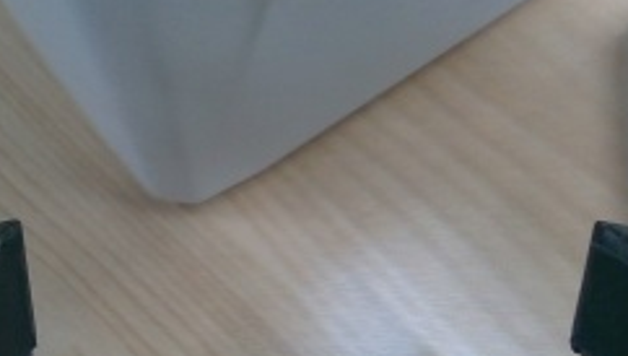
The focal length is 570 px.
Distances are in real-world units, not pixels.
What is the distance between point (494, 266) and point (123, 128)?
9.6 centimetres

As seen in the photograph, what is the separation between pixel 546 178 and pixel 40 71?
5.89 inches

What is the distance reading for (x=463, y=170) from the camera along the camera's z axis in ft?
0.523

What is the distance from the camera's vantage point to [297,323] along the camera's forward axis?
0.447 ft

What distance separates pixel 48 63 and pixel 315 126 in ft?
0.285

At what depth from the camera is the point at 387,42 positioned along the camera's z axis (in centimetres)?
13.7

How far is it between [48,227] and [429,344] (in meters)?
0.102

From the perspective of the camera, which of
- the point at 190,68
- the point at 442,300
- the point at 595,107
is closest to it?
the point at 190,68

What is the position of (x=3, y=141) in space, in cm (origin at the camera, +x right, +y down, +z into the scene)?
(-8.9, -1.1, 15.4)

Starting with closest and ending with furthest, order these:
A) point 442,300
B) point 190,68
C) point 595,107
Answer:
point 190,68
point 442,300
point 595,107

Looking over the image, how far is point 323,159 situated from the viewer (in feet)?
0.518

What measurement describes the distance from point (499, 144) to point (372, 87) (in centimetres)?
4.1

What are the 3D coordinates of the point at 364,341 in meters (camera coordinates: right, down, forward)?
(0.012, 0.039, 0.135)

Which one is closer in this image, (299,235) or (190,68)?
(190,68)

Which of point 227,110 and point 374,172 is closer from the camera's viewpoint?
point 227,110

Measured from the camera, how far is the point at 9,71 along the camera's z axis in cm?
16.5

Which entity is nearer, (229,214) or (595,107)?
(229,214)

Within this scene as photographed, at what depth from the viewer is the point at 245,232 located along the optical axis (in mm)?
146

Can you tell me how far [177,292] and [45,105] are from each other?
0.234 ft

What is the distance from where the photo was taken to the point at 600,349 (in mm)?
84

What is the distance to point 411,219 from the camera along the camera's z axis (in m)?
0.151

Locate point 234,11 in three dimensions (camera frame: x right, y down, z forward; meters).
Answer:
(-0.013, -0.026, 0.090)

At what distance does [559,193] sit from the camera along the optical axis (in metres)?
0.158
